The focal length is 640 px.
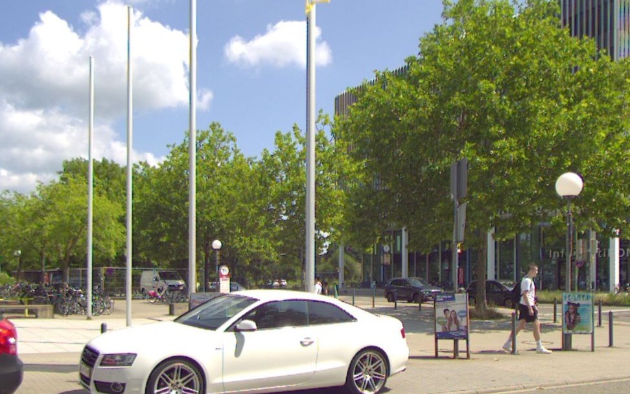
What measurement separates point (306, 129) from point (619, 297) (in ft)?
106

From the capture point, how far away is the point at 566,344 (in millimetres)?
14367

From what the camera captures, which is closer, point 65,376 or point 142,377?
point 142,377

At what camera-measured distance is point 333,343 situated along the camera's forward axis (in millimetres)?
8262

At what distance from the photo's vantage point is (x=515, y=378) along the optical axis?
10050mm

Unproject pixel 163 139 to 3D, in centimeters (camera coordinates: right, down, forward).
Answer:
(-1148, -410, 4832)

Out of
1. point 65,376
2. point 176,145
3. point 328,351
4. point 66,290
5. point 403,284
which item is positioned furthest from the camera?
point 176,145

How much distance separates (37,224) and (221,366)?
24.4 meters

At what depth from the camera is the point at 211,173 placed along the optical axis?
4535 centimetres

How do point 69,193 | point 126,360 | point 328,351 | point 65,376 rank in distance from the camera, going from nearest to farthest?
point 126,360 < point 328,351 < point 65,376 < point 69,193

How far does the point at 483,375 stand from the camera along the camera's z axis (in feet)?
33.0

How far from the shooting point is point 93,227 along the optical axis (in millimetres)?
27419

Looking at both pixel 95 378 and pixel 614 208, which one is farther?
pixel 614 208

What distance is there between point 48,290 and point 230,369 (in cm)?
2152

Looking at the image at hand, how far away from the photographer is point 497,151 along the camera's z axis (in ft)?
67.3

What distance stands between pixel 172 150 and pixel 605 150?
3022 centimetres

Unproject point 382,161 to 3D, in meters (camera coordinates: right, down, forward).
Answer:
(2.42, -1.18, 23.64)

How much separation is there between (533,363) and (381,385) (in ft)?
12.5

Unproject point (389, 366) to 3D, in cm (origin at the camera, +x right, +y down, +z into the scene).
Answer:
(105, 228, 886)

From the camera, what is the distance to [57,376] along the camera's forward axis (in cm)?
888

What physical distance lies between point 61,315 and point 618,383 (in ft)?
64.7

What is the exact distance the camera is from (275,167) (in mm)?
37605

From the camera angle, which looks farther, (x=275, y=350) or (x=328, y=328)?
(x=328, y=328)
